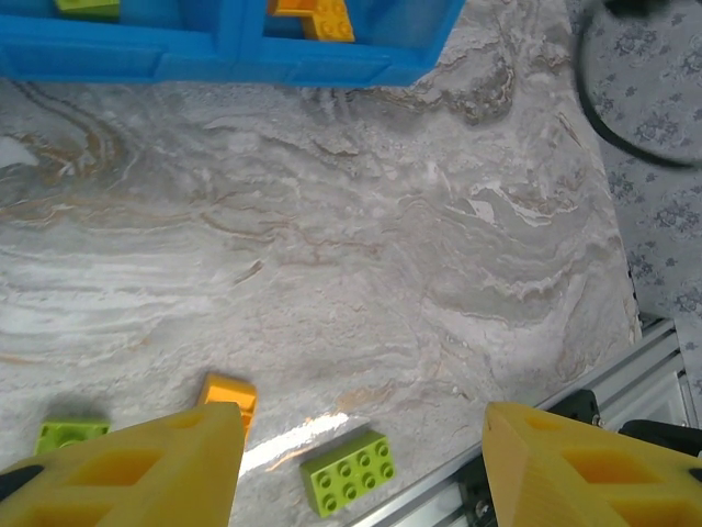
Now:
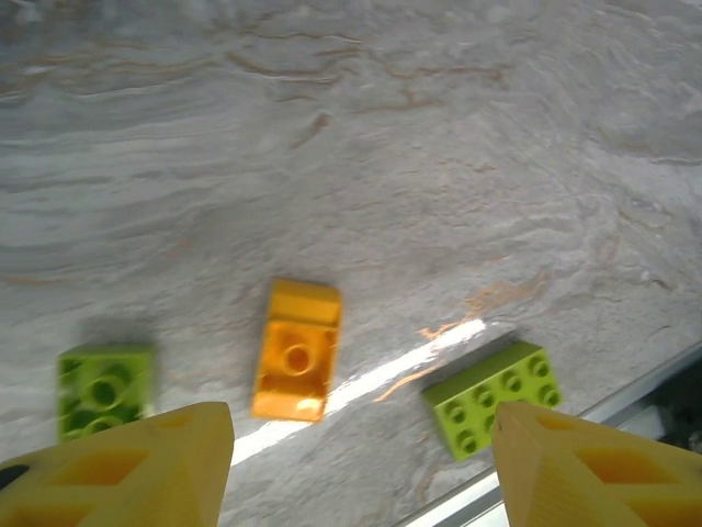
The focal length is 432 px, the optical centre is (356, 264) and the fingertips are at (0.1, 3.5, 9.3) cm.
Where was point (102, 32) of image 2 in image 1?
[116, 188]
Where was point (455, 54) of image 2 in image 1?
[350, 233]
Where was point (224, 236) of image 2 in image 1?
[176, 339]
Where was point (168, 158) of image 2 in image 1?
[146, 279]
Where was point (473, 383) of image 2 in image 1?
[337, 459]
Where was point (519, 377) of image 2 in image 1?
[368, 455]
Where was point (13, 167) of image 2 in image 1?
[27, 273]
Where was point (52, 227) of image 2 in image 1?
[45, 321]
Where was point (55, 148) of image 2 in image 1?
[63, 263]
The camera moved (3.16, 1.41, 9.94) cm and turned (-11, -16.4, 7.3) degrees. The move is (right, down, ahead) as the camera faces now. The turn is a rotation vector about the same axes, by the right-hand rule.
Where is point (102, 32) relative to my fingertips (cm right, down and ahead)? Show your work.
In image 1: (116, 188)
Lens distortion: small
With the camera's turn undone = (116, 188) rotated by (11, 16.4, -7.3) degrees = (240, 134)
Shift in x = 240 - 102 = 138 px
Pixels from centre = 240 - 356 = -116 px
Depth = (focal length * move right - pixels from centre * move ahead) / shift = (432 * 3.16 - (-116) * 9.94) / 138 = (1365.12 - (-1153.04)) / 138 = 2518.16 / 138 = 18.2 cm
Right of the camera ~ -10.8 cm
Down from the camera ~ -9.9 cm
Offset = (right, down, depth) - fingertips = (-10.8, -9.9, 18.2) - (0.1, 3.5, 9.3) = (-10.9, -13.4, 8.9) cm
Between the fingers? no
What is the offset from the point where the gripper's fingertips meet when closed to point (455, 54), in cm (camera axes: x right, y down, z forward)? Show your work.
In image 1: (350, 233)
Lens distortion: small
With the camera's turn undone = (350, 233) rotated by (11, 16.4, -7.3) degrees = (469, 137)
Shift in y = 137 - 54 = 83 px
Pixels from centre = 137 - 264 = -127 px
Depth = (focal length * move down - pixels from centre * move ahead) / shift = (432 * 1.41 - (-127) * 9.94) / 83 = (609.12 - (-1262.38)) / 83 = 1871.5 / 83 = 22.5 cm
Right of the camera = (x - centre x) * depth / focal length = (455 - 356) * 22.5 / 432 = 5.2 cm
Down from the camera = (y - centre y) * depth / focal length = (54 - 264) * 22.5 / 432 = -10.9 cm
Offset = (right, down, depth) - fingertips = (5.2, -10.9, 22.5) - (0.1, 3.5, 9.3) = (5.1, -14.4, 13.2) cm
Between the fingers? no
